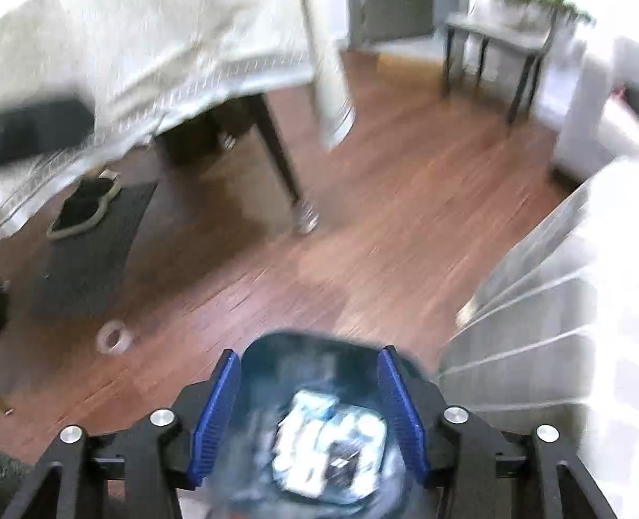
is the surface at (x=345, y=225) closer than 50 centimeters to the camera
Nope.
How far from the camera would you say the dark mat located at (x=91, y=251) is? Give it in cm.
88.6
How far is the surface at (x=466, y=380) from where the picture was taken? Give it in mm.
208
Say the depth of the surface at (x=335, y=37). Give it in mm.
1857
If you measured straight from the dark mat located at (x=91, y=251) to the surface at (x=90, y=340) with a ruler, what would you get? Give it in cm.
34.6
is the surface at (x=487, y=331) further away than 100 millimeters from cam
Yep.
